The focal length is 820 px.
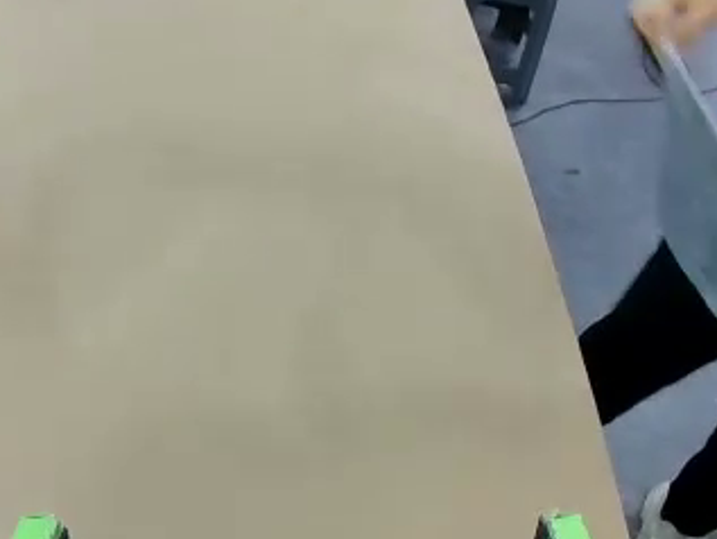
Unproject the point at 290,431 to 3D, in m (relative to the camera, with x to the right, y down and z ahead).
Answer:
(-0.057, 0.138, 0.687)

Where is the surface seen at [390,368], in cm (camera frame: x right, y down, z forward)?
(2.9, 8.9, 73.8)

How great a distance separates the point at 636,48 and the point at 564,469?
2.163 meters

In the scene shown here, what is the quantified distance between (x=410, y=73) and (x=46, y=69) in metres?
0.416

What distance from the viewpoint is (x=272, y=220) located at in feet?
2.617

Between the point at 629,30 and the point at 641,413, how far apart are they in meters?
1.399

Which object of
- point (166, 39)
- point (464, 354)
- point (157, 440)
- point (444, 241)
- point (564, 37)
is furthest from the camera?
point (564, 37)

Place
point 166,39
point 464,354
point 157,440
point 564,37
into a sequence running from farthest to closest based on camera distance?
point 564,37, point 166,39, point 464,354, point 157,440

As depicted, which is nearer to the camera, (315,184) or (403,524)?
(403,524)

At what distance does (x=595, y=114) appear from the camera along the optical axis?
2.327 metres

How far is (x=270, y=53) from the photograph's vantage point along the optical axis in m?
0.920

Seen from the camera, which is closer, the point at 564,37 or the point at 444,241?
the point at 444,241

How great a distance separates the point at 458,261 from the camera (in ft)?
2.679

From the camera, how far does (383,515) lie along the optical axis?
2.182 ft

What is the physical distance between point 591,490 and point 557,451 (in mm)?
48

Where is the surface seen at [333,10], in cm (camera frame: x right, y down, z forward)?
(-2.6, -32.0, 98.0)

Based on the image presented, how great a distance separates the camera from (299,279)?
0.768 meters

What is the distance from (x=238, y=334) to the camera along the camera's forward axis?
28.56 inches

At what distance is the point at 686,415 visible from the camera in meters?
1.835

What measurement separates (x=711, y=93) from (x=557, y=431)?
2.155 m

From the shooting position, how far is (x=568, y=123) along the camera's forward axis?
7.483 feet

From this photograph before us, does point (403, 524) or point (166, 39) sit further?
point (166, 39)

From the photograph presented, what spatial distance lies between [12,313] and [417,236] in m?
0.398
